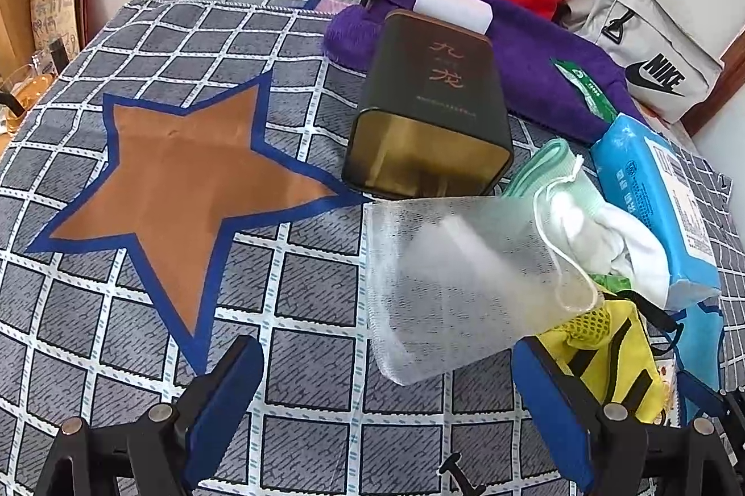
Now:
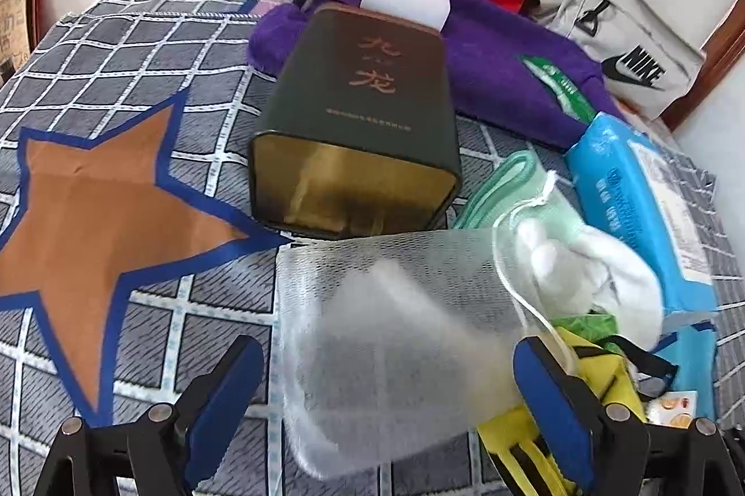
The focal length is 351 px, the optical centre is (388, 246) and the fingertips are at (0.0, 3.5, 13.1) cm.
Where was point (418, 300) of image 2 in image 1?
[478, 248]
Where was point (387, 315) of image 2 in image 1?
[454, 259]
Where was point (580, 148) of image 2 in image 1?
[603, 143]
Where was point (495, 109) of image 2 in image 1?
[531, 106]
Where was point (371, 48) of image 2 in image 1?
[440, 51]
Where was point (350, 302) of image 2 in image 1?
[424, 248]
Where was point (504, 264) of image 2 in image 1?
[543, 225]
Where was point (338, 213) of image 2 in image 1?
[411, 180]
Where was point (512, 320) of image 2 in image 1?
[550, 268]
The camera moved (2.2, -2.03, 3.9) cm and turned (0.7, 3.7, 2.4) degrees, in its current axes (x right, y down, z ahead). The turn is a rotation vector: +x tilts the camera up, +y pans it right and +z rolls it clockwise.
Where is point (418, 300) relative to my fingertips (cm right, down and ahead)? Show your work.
Match in image 1: (478, 248)
Lens distortion: small
Corrected for the turn = (478, 248) rotated by (-0.7, -3.7, -2.4) degrees = (454, 249)
Disparity in y = 249 - 300 = -51 px
Pixels from centre = 249 - 246 = 3 px
Depth = (focal length · move down - pixels from centre · move ahead) / disparity = (351 · (-2.03) - 3 · 3.9) / (-51) = (-712.53 - 11.7) / (-51) = -724.23 / (-51) = 14.2 cm
Right of the camera = (x - centre x) · depth / focal length = (418 - 388) · 14.2 / 351 = 1.2 cm
Down from the camera = (y - centre y) · depth / focal length = (300 - 246) · 14.2 / 351 = 2.2 cm
Offset = (right, down, depth) - fingertips = (1.2, 2.2, 14.2) - (0.0, 3.5, 13.1) = (1.2, -1.3, 1.1) cm
Is that point where the fingertips would close? maybe
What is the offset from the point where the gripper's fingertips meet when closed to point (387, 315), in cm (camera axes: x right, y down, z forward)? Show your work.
Match in image 1: (454, 259)
Lens distortion: small
Corrected for the turn = (454, 259) rotated by (-0.7, -3.7, -2.4) degrees = (431, 261)
Disparity in y = 261 - 315 = -54 px
Pixels from centre = 261 - 246 = 15 px
Depth = (focal length · move down - pixels from centre · move ahead) / disparity = (351 · (-2.03) - 15 · 3.9) / (-54) = (-712.53 - 58.5) / (-54) = -771.03 / (-54) = 14.3 cm
Right of the camera = (x - centre x) · depth / focal length = (387 - 388) · 14.3 / 351 = 0.0 cm
Down from the camera = (y - centre y) · depth / focal length = (315 - 246) · 14.3 / 351 = 2.8 cm
Offset = (right, down, depth) - fingertips = (0.0, 2.8, 14.3) - (0.0, 3.5, 13.1) = (0.0, -0.7, 1.2) cm
Is that point where the fingertips would close? maybe
